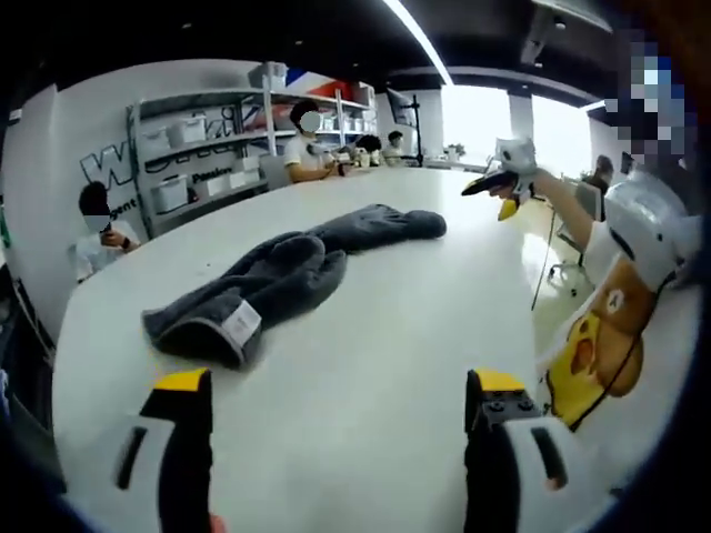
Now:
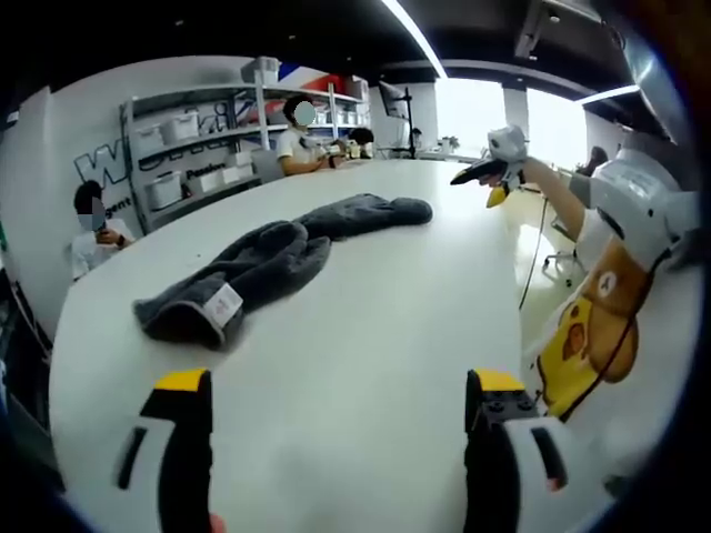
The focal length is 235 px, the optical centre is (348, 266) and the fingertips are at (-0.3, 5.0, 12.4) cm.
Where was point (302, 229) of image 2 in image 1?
[320, 243]
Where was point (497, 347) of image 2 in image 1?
[505, 356]
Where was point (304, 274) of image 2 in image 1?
[322, 291]
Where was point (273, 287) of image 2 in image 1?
[291, 304]
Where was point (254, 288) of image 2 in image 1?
[272, 304]
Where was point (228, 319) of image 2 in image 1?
[247, 339]
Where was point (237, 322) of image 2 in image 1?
[255, 341]
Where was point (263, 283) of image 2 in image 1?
[281, 300]
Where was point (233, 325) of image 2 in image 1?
[252, 344]
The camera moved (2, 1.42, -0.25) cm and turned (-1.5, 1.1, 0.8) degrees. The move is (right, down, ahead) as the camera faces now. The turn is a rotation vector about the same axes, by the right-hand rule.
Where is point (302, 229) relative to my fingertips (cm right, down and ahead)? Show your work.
In image 1: (320, 243)
Lens distortion: too large to triangulate
Depth by eye ≈ 35.5 cm
Right of the camera ≈ -7.1 cm
Down from the camera ≈ -5.7 cm
From the fingertips = (right, down, depth) - fingertips = (-7.1, -5.7, 35.5) - (-0.3, 5.0, 12.4) = (-6.8, -10.7, 23.1) cm
Would the fingertips close on that exact spot? no
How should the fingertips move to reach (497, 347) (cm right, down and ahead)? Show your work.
In image 1: (505, 356)
Lens distortion: too large to triangulate
Depth by eye ≈ 19.9 cm
Right of the camera ≈ 15.6 cm
Down from the camera ≈ 8.5 cm
From the fingertips = (right, down, depth) - fingertips = (15.6, 8.5, 19.9) - (-0.3, 5.0, 12.4) = (15.9, 3.5, 7.5) cm
Would the fingertips close on that exact spot? no
